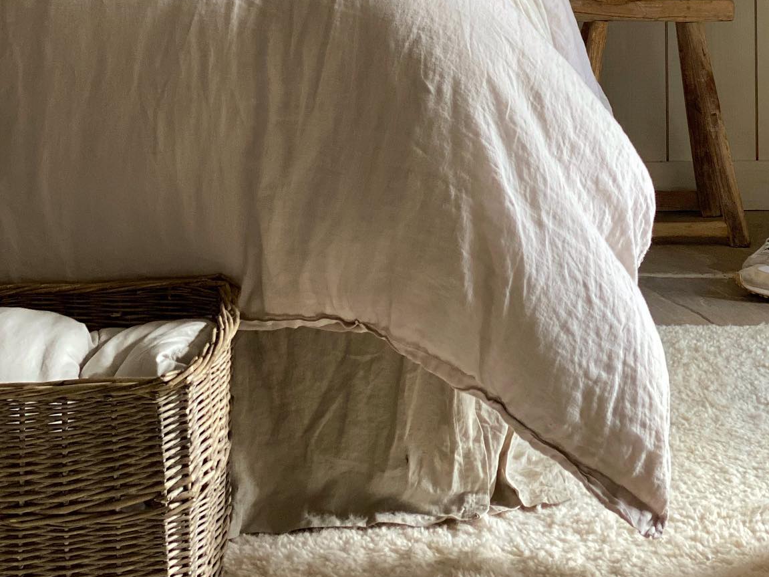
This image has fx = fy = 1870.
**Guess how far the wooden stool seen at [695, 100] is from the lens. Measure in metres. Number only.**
3.96

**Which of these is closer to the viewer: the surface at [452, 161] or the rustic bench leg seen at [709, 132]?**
surface at [452, 161]

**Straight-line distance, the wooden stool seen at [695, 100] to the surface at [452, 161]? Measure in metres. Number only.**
1.56

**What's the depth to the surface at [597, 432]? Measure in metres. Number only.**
2.48

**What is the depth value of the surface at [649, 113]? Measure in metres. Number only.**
4.31

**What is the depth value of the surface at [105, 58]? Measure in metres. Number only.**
2.52

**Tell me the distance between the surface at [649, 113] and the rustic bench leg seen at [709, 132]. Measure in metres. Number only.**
0.38

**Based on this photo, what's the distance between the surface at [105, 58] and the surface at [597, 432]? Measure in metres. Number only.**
0.83

